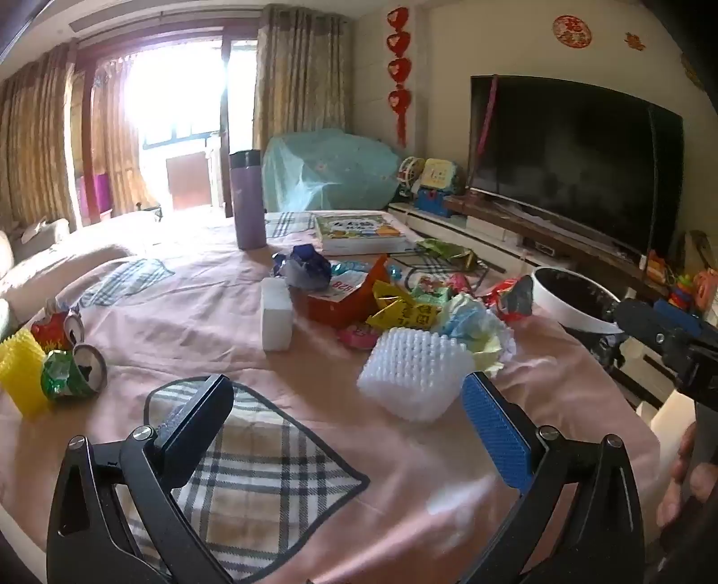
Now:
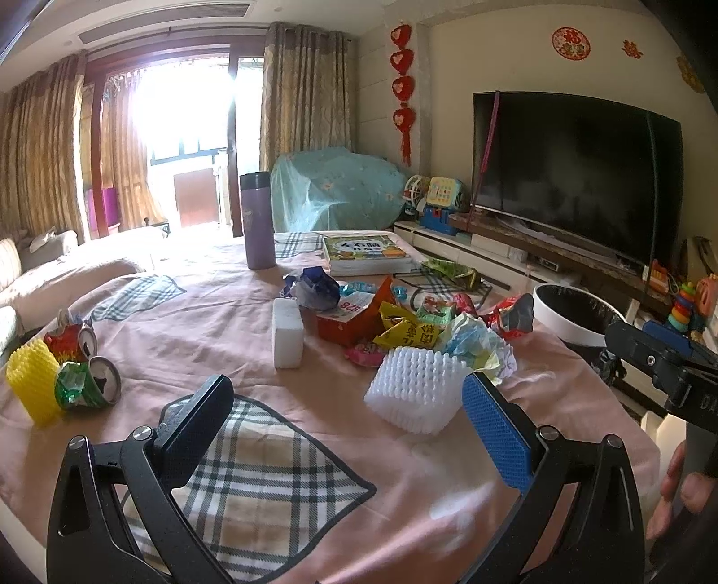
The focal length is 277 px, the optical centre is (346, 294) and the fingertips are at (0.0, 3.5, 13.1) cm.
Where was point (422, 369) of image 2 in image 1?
[418, 352]
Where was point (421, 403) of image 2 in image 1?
[418, 389]
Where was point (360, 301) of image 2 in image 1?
[353, 280]
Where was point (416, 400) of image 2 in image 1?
[412, 385]
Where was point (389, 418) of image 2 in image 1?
[383, 405]
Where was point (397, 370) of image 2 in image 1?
[392, 353]
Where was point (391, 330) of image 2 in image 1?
[385, 310]
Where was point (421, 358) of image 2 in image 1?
[417, 340]
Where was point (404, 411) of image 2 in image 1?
[399, 397]
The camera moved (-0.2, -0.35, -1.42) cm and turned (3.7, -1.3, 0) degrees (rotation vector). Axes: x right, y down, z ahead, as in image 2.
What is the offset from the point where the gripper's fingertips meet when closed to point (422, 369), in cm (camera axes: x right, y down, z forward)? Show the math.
Match in image 1: (418, 352)
Lens distortion: small
Corrected for the turn = (418, 352) rotated by (-3.7, 1.3, 0) degrees = (426, 371)
Shift in x = 426 - 422 = 4 px, too small to triangulate
Estimated depth ≈ 19.4 cm
Right of the camera ≈ 5.7 cm
Down from the camera ≈ 5.5 cm
From the fingertips = (right, down, depth) - fingertips = (5.7, 5.5, 19.4) - (0.0, 3.5, 13.1) = (5.7, 2.0, 6.3) cm
If I closed now, would that point be between the fingertips? no
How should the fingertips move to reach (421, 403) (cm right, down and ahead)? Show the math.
Match in image 1: (418, 389)
Lens distortion: small
Corrected for the turn = (418, 389) rotated by (-3.7, 1.3, 0) degrees = (427, 410)
Shift in y = 410 - 403 = 7 px, too small to triangulate
Estimated depth ≈ 18.1 cm
Right of the camera ≈ 5.4 cm
Down from the camera ≈ 7.7 cm
From the fingertips = (right, down, depth) - fingertips = (5.4, 7.7, 18.1) - (0.0, 3.5, 13.1) = (5.4, 4.2, 5.0) cm
If I closed now, would that point be between the fingertips? no
